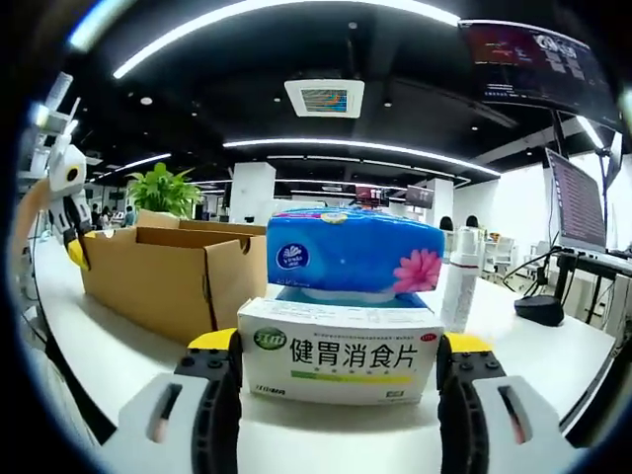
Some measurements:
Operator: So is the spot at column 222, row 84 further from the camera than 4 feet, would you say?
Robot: yes
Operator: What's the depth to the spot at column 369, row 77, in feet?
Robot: 6.4 feet
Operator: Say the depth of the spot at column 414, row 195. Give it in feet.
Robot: 11.4 feet
